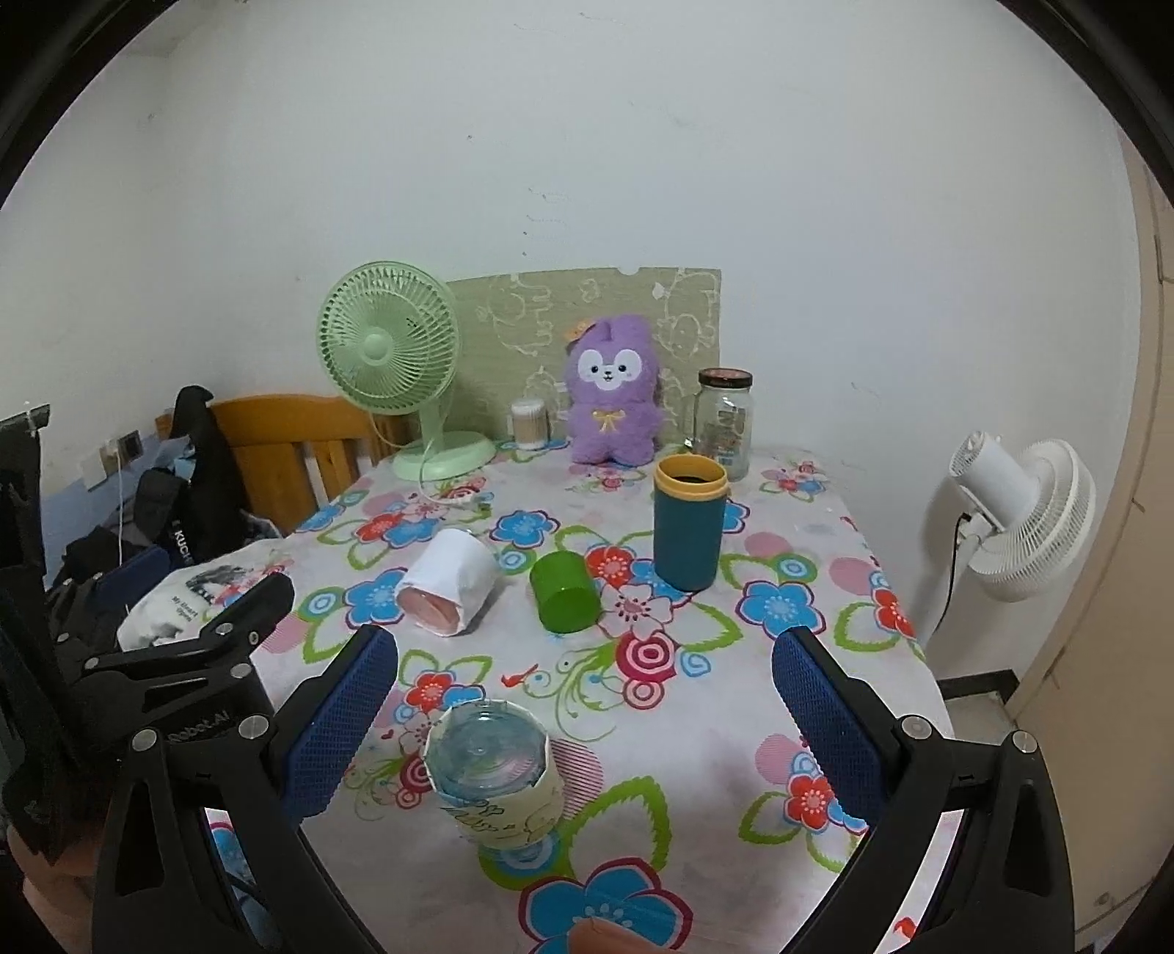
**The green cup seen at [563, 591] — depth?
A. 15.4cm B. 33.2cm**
B

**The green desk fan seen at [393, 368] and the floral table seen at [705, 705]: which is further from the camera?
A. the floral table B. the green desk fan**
B

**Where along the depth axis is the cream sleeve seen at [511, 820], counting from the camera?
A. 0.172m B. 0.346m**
A

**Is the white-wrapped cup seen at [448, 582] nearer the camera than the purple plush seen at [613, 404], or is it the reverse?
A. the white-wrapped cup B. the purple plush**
A

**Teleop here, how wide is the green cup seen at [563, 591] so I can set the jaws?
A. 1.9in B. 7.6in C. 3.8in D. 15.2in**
A

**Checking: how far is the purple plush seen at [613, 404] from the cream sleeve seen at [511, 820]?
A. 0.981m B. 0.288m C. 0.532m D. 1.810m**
C

